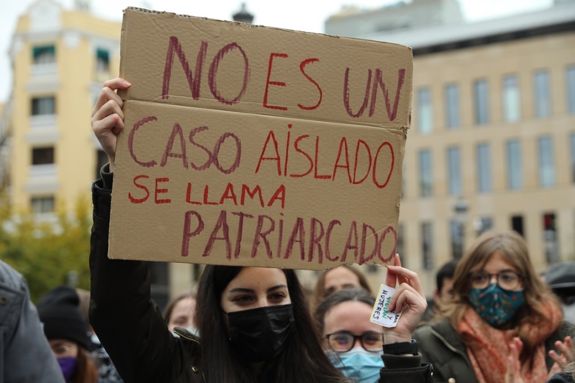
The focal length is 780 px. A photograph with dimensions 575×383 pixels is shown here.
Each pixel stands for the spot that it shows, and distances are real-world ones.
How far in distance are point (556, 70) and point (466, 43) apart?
4400 millimetres

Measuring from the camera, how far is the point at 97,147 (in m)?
35.2

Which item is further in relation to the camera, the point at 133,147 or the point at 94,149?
the point at 94,149

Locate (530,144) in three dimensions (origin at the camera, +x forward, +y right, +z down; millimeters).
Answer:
(36719, 11435, -2200)

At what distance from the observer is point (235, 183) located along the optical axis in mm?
2598

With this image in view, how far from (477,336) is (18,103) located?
33678 mm

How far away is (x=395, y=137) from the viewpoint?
277 cm

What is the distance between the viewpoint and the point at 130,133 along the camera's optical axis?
2.50 m

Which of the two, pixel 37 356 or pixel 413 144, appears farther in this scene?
pixel 413 144

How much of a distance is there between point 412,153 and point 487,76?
16.8ft

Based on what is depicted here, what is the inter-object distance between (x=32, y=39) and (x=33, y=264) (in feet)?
42.3

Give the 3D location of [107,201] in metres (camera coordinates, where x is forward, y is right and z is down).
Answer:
(2.51, -0.58, 0.03)

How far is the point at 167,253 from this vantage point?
2.50 metres

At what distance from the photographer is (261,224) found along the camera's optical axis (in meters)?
2.62

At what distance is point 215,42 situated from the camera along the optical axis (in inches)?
103

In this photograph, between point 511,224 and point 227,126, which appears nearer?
point 227,126

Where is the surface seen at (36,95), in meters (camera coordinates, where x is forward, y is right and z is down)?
(34.75, -11.16, -4.28)

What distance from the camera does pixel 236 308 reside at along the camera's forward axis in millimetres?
2889

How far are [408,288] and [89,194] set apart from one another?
32057mm

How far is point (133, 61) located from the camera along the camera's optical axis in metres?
2.51

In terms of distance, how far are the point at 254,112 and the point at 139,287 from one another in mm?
693
